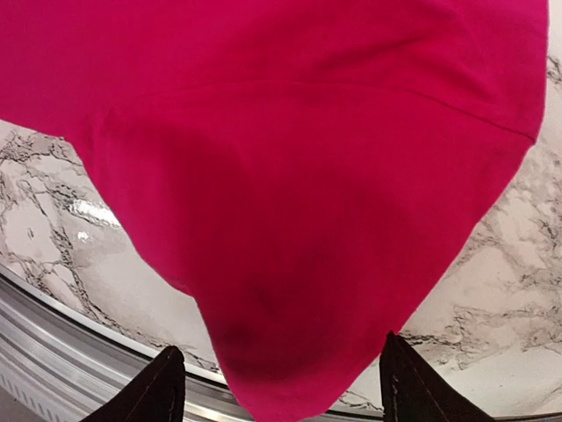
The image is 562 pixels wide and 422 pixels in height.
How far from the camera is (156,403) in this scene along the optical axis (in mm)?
68

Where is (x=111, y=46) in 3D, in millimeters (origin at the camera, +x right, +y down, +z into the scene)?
(-78, -79, 118)

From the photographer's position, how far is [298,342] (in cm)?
12.6

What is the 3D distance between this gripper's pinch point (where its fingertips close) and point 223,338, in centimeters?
4.3

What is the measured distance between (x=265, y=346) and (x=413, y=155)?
104 mm

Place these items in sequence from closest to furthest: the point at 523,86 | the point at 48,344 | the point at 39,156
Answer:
the point at 523,86, the point at 39,156, the point at 48,344

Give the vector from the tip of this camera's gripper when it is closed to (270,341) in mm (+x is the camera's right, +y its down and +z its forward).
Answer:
(-2, 7, 33)

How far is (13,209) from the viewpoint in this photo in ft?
0.46

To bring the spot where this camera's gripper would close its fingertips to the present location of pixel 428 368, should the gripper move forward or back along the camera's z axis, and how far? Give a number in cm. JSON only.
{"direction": "back", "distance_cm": 2.3}

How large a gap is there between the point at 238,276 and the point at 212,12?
0.372 feet

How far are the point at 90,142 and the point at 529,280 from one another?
0.23 m

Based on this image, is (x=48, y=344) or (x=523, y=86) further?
(x=48, y=344)

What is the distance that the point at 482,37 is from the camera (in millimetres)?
98

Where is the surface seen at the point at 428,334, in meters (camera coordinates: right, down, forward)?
(0.077, 0.062, 0.128)

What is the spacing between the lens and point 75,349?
153 millimetres

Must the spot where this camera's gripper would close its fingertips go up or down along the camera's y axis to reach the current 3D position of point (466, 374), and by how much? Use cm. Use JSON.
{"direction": "down", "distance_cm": 4.2}

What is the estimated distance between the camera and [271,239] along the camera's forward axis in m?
0.12

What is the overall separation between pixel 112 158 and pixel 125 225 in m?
0.03

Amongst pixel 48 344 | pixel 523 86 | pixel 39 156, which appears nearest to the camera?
pixel 523 86

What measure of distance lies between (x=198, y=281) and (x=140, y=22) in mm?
123

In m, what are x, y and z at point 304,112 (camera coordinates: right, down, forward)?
(0.012, -0.037, 0.114)

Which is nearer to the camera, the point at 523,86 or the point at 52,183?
the point at 523,86

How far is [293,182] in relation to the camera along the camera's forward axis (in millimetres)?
118

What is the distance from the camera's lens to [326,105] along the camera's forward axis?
11.2 cm

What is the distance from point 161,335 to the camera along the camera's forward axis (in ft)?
0.46

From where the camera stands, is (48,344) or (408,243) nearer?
(408,243)

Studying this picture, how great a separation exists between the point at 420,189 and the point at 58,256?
0.19 meters
